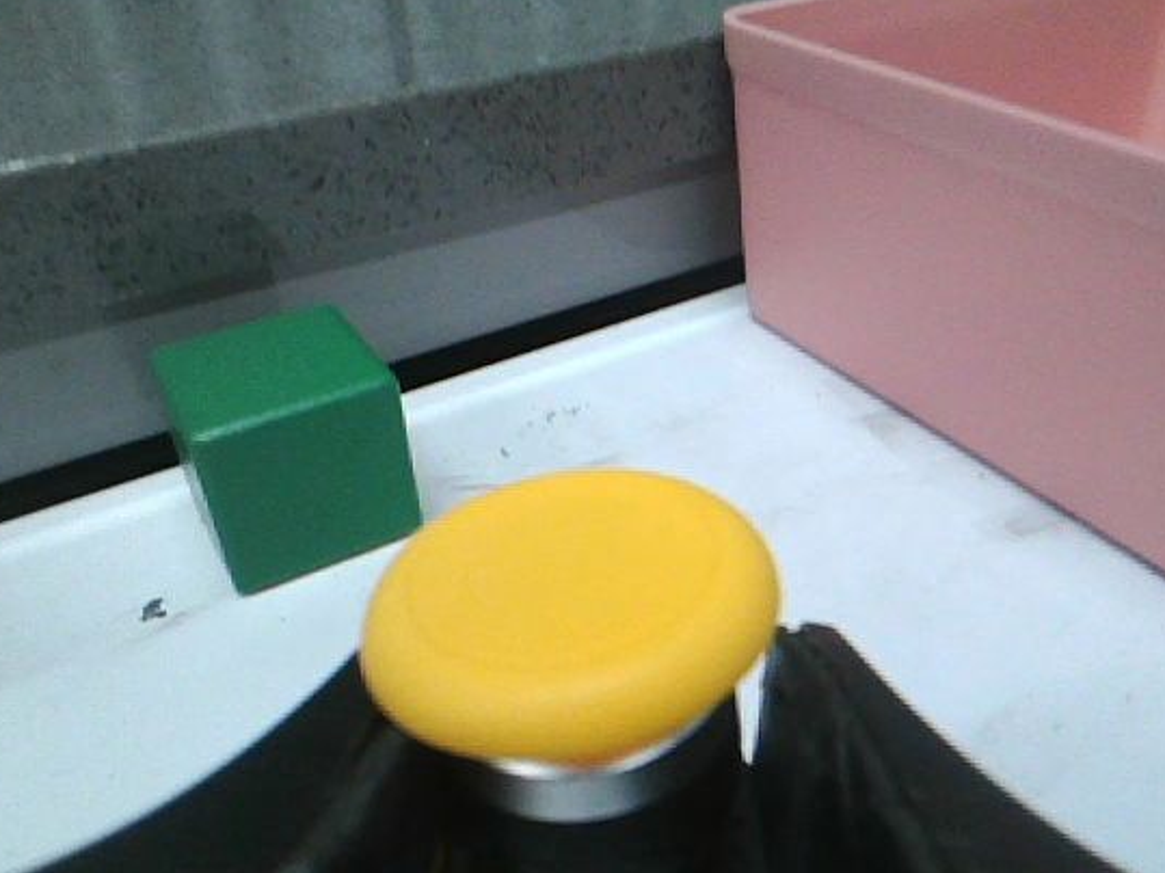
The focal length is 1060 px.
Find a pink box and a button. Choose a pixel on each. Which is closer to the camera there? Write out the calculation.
Pink box: at (1029, 195), depth ≈ 24.6 cm
Button: at (573, 614), depth ≈ 9.1 cm
Depths: 9.1 < 24.6
Closer: button
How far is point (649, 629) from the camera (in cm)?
8.9
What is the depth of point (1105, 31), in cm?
40.4
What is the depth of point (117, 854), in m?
0.070
